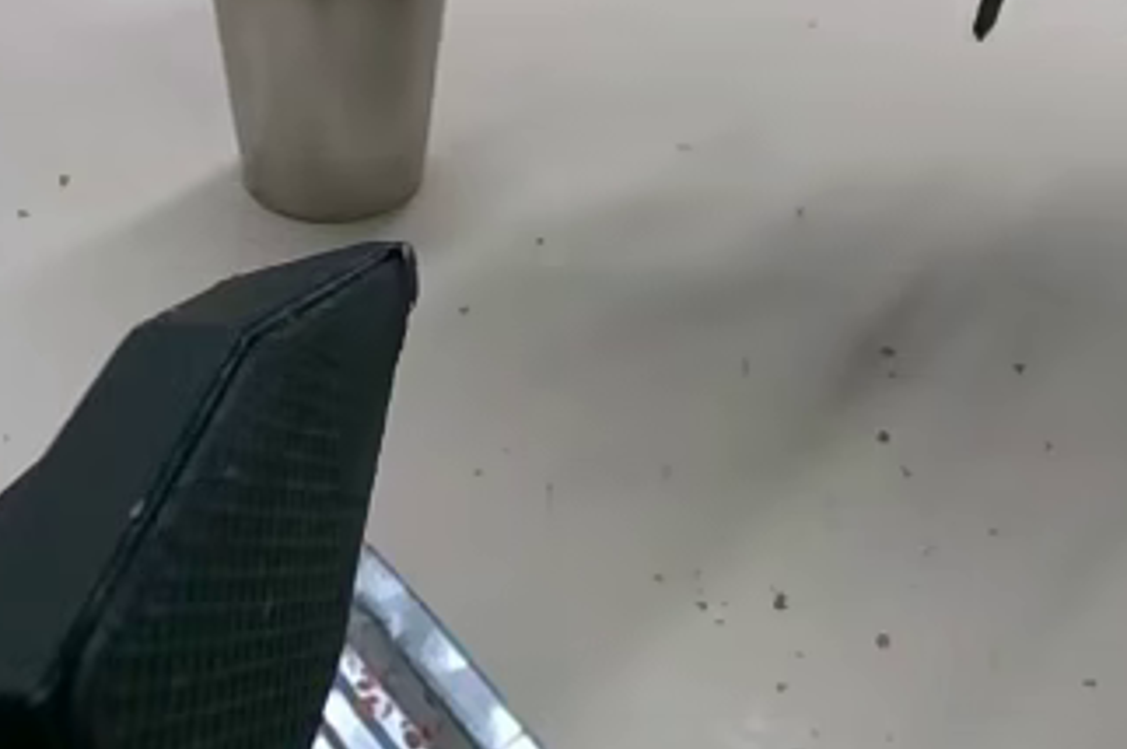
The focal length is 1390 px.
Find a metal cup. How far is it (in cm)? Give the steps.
Position in the image: (334, 15)
Endpoints: (222, 42), (442, 1)
Span in the image = √((442 − 222)² + (42 − 1)²) = 224 px
True span ≈ 5.2 cm
Depth = focal length × true span / span in the image = 1390 × 5.2 / 224 = 32.3 cm
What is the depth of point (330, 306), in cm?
8.6
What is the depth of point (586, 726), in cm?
24.7
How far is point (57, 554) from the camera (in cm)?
6.2
